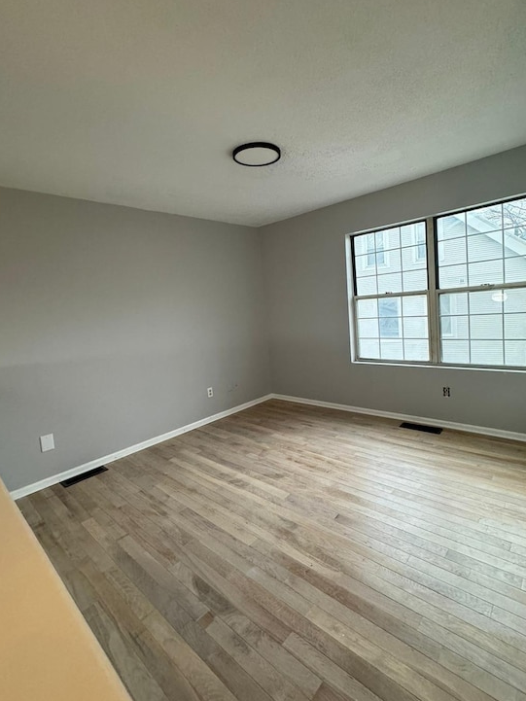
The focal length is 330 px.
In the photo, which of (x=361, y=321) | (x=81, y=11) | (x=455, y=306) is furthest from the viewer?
(x=361, y=321)

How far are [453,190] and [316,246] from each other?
1.61 meters

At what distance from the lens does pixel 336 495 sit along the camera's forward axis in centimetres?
240

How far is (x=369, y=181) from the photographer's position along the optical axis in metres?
3.19

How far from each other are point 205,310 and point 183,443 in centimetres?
160

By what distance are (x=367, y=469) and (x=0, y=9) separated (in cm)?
325

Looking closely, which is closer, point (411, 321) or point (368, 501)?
point (368, 501)

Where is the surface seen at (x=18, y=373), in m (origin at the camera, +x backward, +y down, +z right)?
(-2.83, 0.19, -2.00)

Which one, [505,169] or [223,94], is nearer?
[223,94]

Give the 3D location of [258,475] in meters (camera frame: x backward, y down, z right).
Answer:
(-2.78, 1.04, -0.03)

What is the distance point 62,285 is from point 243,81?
232 cm

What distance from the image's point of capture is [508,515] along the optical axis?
2.01 meters

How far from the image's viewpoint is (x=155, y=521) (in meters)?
2.31

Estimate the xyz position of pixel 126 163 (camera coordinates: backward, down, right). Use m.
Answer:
(-2.49, -1.41, -1.02)

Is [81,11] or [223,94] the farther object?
[223,94]

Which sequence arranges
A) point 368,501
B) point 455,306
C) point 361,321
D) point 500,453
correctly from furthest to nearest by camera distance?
point 361,321, point 455,306, point 500,453, point 368,501

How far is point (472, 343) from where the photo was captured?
10.3ft

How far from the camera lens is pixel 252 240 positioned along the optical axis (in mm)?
4711

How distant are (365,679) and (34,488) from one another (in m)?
2.82

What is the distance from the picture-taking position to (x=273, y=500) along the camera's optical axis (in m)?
2.42

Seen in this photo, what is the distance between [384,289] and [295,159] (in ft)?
6.02

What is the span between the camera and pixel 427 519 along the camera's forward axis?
6.77 ft

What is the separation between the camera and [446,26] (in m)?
1.37
